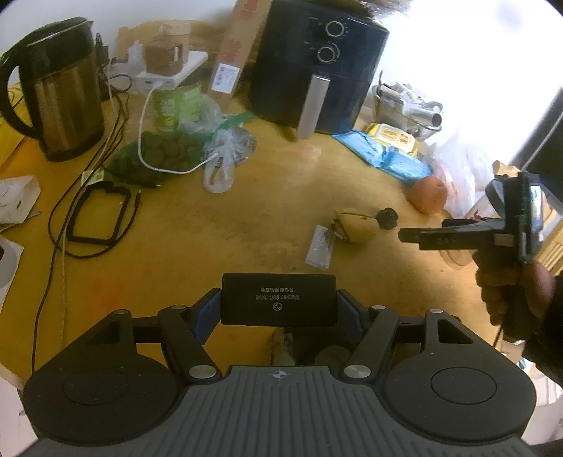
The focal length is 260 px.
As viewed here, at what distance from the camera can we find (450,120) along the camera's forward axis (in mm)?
788

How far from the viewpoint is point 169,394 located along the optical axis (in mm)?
50

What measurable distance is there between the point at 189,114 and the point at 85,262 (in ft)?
1.055

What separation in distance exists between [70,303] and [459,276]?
24.79 inches

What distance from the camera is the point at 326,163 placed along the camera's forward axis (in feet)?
1.636

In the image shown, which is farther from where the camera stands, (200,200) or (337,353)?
(200,200)

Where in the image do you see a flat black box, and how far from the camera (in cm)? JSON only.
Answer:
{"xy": [279, 299], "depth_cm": 13.5}

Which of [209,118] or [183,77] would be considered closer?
[183,77]

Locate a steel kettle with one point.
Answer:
(60,91)

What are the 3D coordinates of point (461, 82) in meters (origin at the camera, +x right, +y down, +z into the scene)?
(0.662, -0.553, 0.656)

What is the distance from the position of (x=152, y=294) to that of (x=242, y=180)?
231mm

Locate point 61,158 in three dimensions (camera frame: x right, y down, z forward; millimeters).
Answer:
(-418, -146, 359)

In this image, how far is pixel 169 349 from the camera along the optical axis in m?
0.069

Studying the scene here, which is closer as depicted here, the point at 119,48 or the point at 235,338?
the point at 235,338

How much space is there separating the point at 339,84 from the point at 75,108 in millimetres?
511

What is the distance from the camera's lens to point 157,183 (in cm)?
36.8

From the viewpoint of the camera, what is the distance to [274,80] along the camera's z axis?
0.456m

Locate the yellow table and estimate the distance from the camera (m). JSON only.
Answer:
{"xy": [211, 229], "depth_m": 0.354}

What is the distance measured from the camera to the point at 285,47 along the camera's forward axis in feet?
1.304

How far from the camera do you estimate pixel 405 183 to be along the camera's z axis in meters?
0.526
